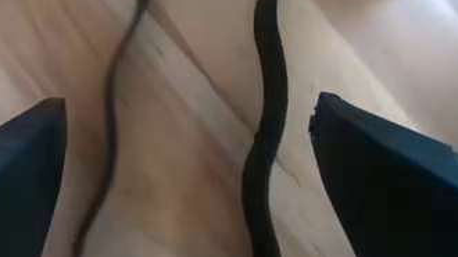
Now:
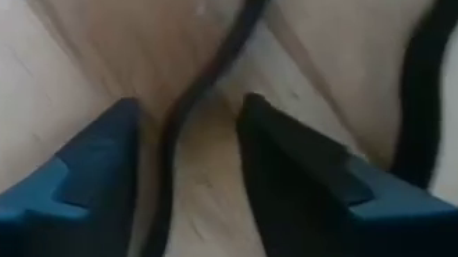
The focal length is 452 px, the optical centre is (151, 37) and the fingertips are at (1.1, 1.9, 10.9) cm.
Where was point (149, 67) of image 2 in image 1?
[33, 32]
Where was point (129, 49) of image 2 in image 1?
[16, 17]
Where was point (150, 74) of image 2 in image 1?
[35, 38]
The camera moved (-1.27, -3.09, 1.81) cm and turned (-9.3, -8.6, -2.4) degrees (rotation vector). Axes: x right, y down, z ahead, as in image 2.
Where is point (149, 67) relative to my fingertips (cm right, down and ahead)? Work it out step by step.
Same point in image 1: (33, 32)
Lens distortion: small
Without the rotation = (33, 32) rotated by (9.3, 8.6, 2.4) degrees = (104, -45)
Disparity in y = -45 - 67 = -112 px
Pixels from centre = -45 - 37 = -82 px
Depth = (focal length * move down - pixels from centre * move ahead) / disparity = (452 * (-3.09) - (-82) * 1.81) / (-112) = (-1396.68 - (-148.42)) / (-112) = -1248.26 / (-112) = 11.1 cm
Right of the camera = (x - centre x) * depth / focal length = (149 - 151) * 11.1 / 452 = 0.0 cm
Down from the camera = (y - centre y) * depth / focal length = (67 - 37) * 11.1 / 452 = 0.7 cm
From the fingertips = (right, down, depth) - fingertips = (0.0, 0.7, 11.1) - (1.1, 1.9, 10.9) = (-1.1, -1.2, 0.2) cm
Is that point where the fingertips would close? maybe
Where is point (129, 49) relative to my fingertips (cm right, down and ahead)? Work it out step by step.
Same point in image 1: (16, 17)
Lens distortion: small
Without the rotation = (16, 17) rotated by (9.3, 8.6, 2.4) degrees = (88, -60)
Disparity in y = -60 - 49 = -109 px
Pixels from centre = -60 - 37 = -97 px
Depth = (focal length * move down - pixels from centre * move ahead) / disparity = (452 * (-3.09) - (-97) * 1.81) / (-109) = (-1396.68 - (-175.57)) / (-109) = -1221.11 / (-109) = 11.2 cm
Right of the camera = (x - centre x) * depth / focal length = (129 - 151) * 11.2 / 452 = -0.5 cm
Down from the camera = (y - centre y) * depth / focal length = (49 - 37) * 11.2 / 452 = 0.3 cm
From the fingertips = (right, down, depth) - fingertips = (-0.5, 0.3, 11.2) - (1.1, 1.9, 10.9) = (-1.6, -1.6, 0.3) cm
Is that point where the fingertips would close? maybe
